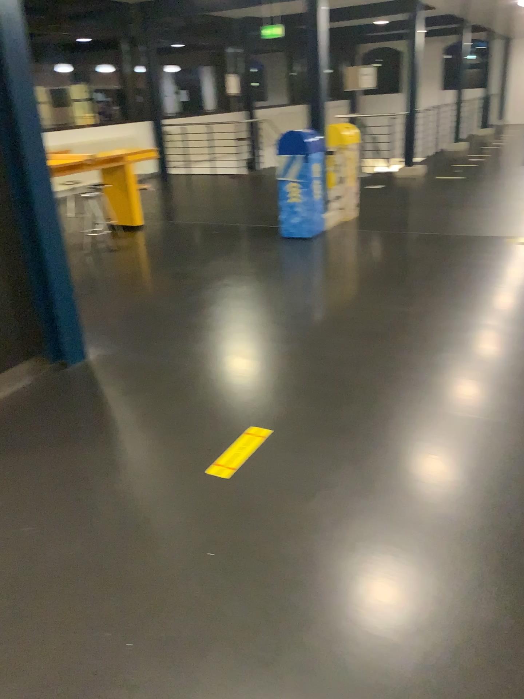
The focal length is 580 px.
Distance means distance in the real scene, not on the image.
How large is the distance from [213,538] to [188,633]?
1.30ft

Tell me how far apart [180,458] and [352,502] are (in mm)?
770

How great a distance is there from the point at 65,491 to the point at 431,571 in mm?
1419

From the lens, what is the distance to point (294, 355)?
3424mm

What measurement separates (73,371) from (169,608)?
1.92 metres

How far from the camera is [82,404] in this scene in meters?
3.02

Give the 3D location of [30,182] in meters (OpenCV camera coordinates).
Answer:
(-1.25, -0.86, 3.13)

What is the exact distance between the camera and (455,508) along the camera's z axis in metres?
2.11

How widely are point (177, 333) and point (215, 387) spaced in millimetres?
880

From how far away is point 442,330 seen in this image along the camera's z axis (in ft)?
11.9

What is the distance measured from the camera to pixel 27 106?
3035 mm

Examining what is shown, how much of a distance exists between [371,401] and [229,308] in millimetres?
1660

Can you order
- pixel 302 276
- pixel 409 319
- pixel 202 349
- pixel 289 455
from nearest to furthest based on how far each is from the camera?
pixel 289 455
pixel 202 349
pixel 409 319
pixel 302 276

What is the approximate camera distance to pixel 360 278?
4691mm

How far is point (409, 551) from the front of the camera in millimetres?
1916

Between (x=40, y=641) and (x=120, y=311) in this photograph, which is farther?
(x=120, y=311)

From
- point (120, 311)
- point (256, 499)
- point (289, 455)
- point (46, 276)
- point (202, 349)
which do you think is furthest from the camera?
point (120, 311)

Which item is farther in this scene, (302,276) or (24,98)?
(302,276)

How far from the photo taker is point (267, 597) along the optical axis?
5.82ft

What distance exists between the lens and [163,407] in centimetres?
293

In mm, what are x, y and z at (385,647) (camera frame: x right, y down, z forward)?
(340, 837, 1593)

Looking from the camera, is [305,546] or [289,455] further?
[289,455]

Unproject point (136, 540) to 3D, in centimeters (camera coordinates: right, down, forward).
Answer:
(-44, 70, 204)
